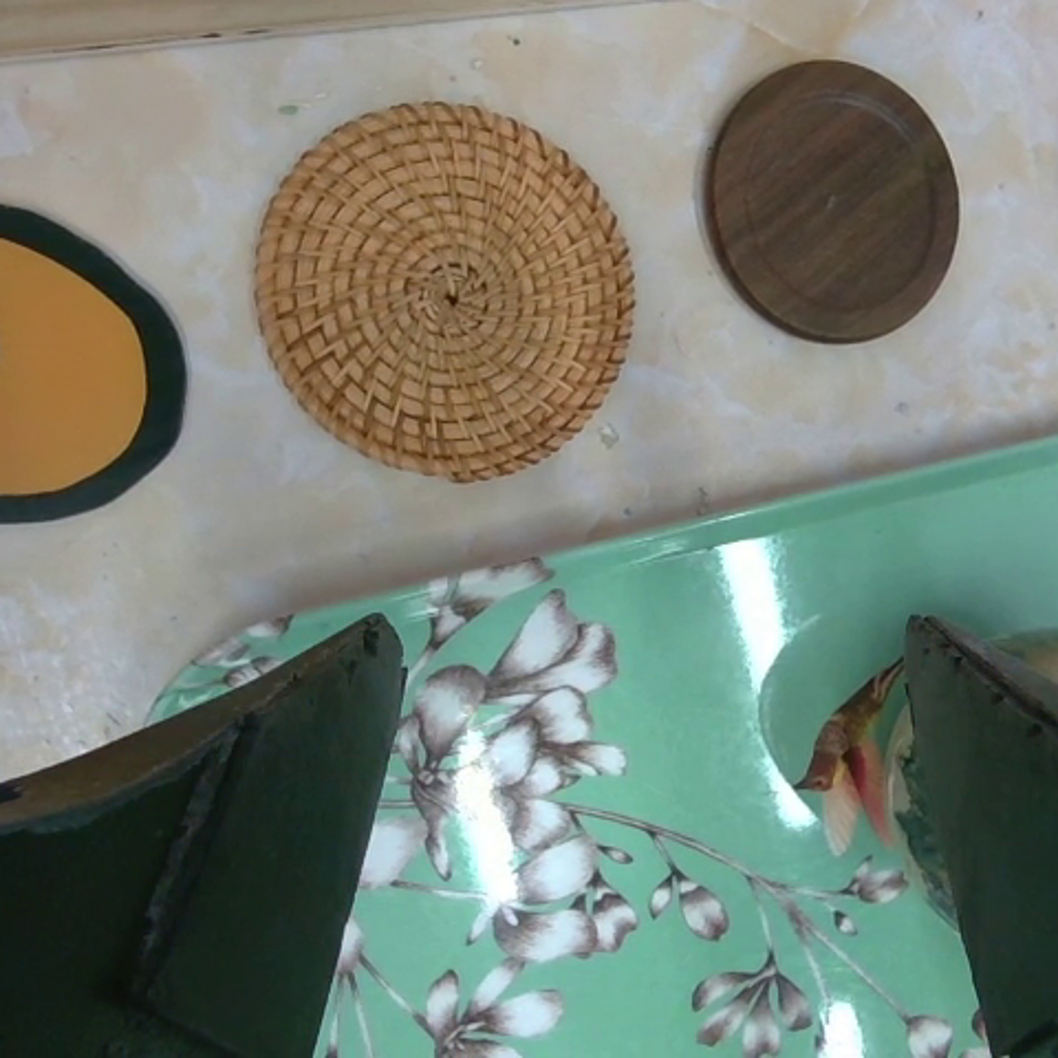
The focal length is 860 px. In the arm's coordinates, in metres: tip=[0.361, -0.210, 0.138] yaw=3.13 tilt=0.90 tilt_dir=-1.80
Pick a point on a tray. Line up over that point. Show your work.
Tray: pixel (600, 876)
Where the gripper would land: (559, 594)
Offset right in the image ~ 0.014 m
Offset up in the image ~ -0.089 m
Image right, in the arm's axes = (cos(yaw), sin(yaw)) = (cos(3.13), sin(3.13)) = (-1.000, 0.012)
Image up, in the arm's axes = (-sin(yaw), cos(yaw)) = (-0.012, -1.000)
Move = offset right * image right + offset up * image up = 0.014 * (-1.000, 0.012) + (-0.089) * (-0.012, -1.000) = (-0.013, 0.089) m
Target = tip + move = (0.361, -0.210) + (-0.013, 0.089) = (0.348, -0.121) m
Distance to move = sqrt((-0.013)**2 + 0.089**2) = 0.090 m
Lined up before moving (within 0.02 m)? 0.090 >= 0.02, so no
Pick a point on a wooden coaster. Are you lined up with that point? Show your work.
Wooden coaster: pixel (829, 177)
Where the gripper would land: (559, 594)
Offset right in the image ~ 0.087 m
Offset up in the image ~ 0.134 m
Image right, in the arm's axes = (cos(yaw), sin(yaw)) = (cos(3.13), sin(3.13)) = (-1.000, 0.012)
Image up, in the arm's axes = (-sin(yaw), cos(yaw)) = (-0.012, -1.000)
Move = offset right * image right + offset up * image up = 0.087 * (-1.000, 0.012) + 0.134 * (-0.012, -1.000) = (-0.089, -0.133) m
Target = tip + move = (0.361, -0.210) + (-0.089, -0.133) = (0.272, -0.343) m
Distance to move = sqrt((-0.089)**2 + (-0.133)**2) = 0.160 m
Lined up (within 0.02 m)? 0.160 >= 0.02, so no
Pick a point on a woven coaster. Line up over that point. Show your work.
Woven coaster: pixel (444, 270)
Where the gripper would land: (559, 594)
Offset right in the image ~ -0.034 m
Offset up in the image ~ 0.095 m
Image right, in the arm's axes = (cos(yaw), sin(yaw)) = (cos(3.13), sin(3.13)) = (-1.000, 0.012)
Image up, in the arm's axes = (-sin(yaw), cos(yaw)) = (-0.012, -1.000)
Move = offset right * image right + offset up * image up = -0.034 * (-1.000, 0.012) + 0.095 * (-0.012, -1.000) = (0.033, -0.095) m
Target = tip + move = (0.361, -0.210) + (0.033, -0.095) = (0.394, -0.305) m
Distance to move = sqrt(0.033**2 + (-0.095)**2) = 0.101 m
Lined up before moving (within 0.02 m)? 0.101 >= 0.02, so no
